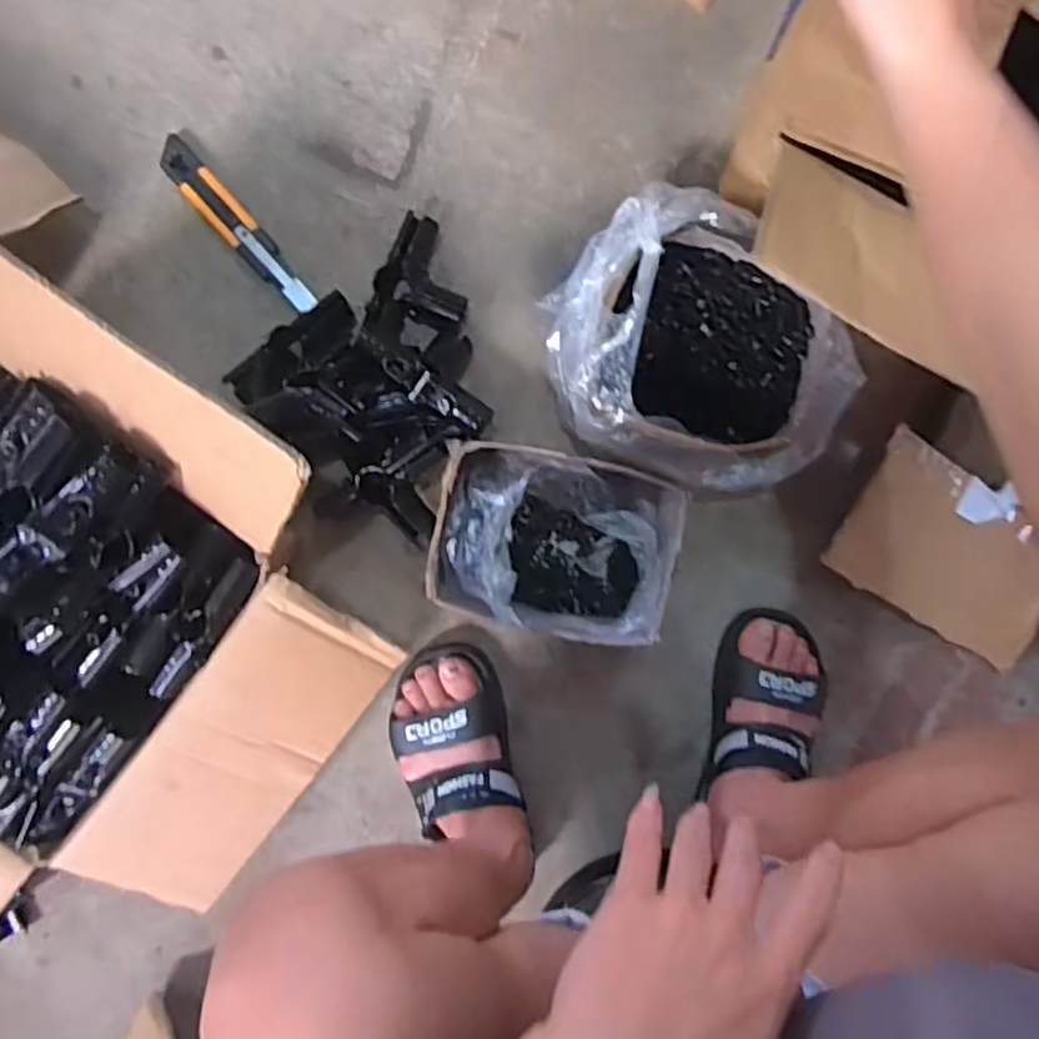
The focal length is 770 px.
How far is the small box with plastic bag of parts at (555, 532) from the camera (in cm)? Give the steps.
Edge pixels: (435, 520), (675, 568)
Physical span ≈ 22.0 cm
Span in the image = sqrt((675 - 435)^2 + (568 - 520)^2) = 245 px
Depth = focal length * physical span / span in the image = 770 * 22.0 / 245 = 69.1 cm
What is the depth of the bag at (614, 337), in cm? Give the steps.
Edge pixels: (592, 236), (792, 476)
Physical span ≈ 27.2 cm
Span in the image = sqrt((792 - 592)^2 + (476 - 236)^2) = 312 px
Depth = focal length * physical span / span in the image = 770 * 27.2 / 312 = 67.1 cm
